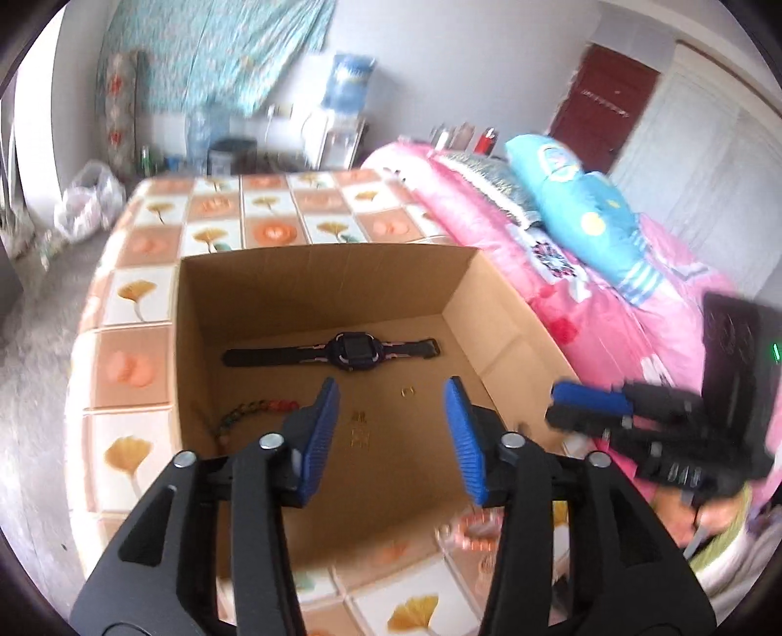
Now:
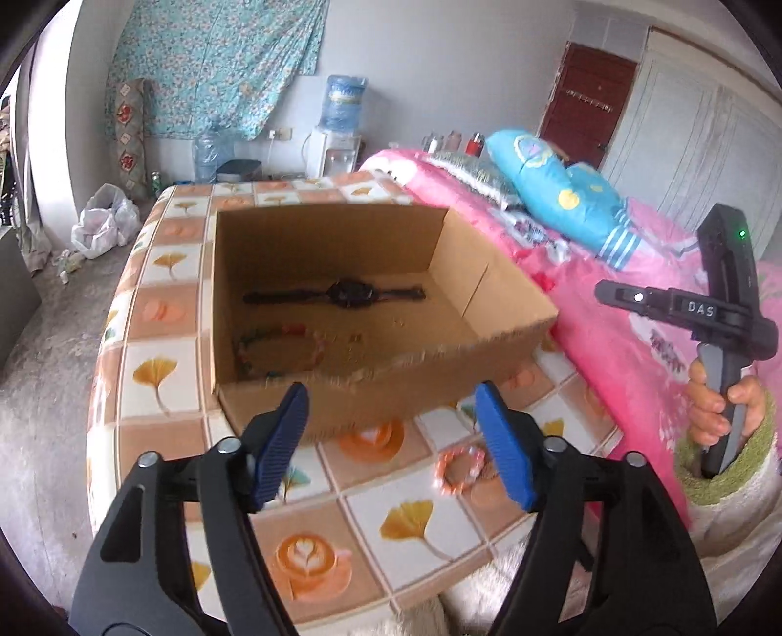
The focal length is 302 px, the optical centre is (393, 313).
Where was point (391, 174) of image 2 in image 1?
[400, 174]
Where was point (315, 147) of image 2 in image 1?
[316, 128]
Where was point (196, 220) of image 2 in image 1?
[170, 231]
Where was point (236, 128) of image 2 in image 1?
[233, 104]
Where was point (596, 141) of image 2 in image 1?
[608, 146]
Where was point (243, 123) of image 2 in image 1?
[240, 99]
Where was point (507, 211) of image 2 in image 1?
[527, 230]
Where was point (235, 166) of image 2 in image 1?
[228, 145]
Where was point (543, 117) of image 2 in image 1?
[555, 114]
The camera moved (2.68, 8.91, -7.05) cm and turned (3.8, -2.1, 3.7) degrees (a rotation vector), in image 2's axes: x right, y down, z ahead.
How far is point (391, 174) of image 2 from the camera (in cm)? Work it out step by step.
In image 1: (400, 174)
Lens distortion: too large to triangulate
Depth by eye ≈ 75.9 cm
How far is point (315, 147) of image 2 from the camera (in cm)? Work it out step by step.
In image 1: (316, 128)
Lens distortion: too large to triangulate
Depth by eye ≈ 175.6 cm
